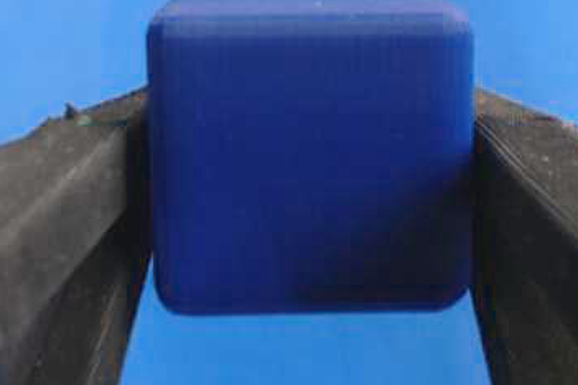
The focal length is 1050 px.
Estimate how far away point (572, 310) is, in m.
0.10
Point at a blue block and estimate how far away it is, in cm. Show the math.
Pixel: (310, 143)
Opposite edges: (149, 149), (471, 149)
Apparent size = 471 − 149 = 322 px
Actual size ≈ 4.2 cm
Distance = focal length × actual size / apparent size = 1050 × 4.2 / 322 = 13.7 cm
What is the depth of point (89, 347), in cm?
13.6
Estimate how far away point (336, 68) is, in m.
0.13
